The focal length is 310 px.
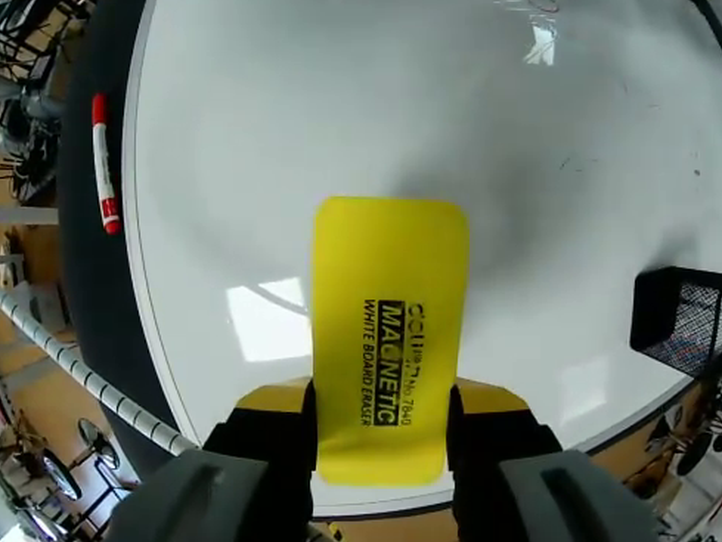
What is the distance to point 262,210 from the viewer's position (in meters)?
0.195

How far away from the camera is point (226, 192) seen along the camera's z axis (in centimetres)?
19.5

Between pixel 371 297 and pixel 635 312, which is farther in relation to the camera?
pixel 635 312

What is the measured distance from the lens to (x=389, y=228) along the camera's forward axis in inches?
3.70

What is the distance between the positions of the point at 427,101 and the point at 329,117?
0.219ft

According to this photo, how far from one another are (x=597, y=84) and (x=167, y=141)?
35.9cm

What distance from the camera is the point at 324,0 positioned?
0.574 feet

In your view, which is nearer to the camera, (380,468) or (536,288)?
(380,468)

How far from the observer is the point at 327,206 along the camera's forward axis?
0.093 m

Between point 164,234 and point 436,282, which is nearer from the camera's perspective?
point 436,282

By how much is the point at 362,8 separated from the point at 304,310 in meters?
0.230

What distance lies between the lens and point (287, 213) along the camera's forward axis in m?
0.195

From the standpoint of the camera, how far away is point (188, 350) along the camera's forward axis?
21.0 cm

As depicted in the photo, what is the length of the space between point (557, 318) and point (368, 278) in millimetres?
179

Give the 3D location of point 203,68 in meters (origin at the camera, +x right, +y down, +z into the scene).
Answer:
(-0.130, -0.156, 0.185)

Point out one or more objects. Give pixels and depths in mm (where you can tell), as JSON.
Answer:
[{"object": "marker", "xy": [102, 158]}, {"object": "eraser", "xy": [390, 331], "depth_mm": 96}]

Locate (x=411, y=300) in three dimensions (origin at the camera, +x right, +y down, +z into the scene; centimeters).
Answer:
(1.5, 0.9, 9.5)

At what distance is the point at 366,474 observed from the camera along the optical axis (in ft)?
0.325
